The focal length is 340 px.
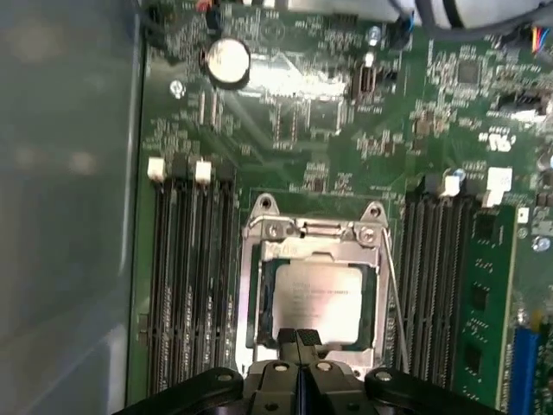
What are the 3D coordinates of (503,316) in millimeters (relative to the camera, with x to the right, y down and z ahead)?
(101, 46, 149)

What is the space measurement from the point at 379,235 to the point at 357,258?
16 millimetres

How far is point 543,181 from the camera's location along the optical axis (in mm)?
182

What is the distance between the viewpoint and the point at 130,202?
162 mm

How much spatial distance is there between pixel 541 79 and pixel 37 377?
0.256 m

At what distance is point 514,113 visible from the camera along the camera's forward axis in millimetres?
180

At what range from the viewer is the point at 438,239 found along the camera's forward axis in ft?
0.580

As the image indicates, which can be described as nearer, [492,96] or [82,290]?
[82,290]

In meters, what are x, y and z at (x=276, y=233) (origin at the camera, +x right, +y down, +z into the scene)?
(0.001, 0.010, 0.168)

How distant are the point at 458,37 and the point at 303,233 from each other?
122 millimetres

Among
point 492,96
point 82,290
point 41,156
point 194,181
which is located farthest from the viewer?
point 492,96

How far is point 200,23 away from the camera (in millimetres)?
166

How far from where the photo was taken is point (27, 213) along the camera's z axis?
9.0 centimetres

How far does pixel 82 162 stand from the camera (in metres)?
0.118

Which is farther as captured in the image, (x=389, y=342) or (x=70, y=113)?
(x=389, y=342)

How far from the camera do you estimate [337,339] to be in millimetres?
170

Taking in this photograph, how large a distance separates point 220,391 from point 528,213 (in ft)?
0.598

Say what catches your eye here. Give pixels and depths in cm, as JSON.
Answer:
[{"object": "cpu", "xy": [324, 290], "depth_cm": 16.8}, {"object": "green memory stick", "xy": [484, 295], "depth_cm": 16.1}]
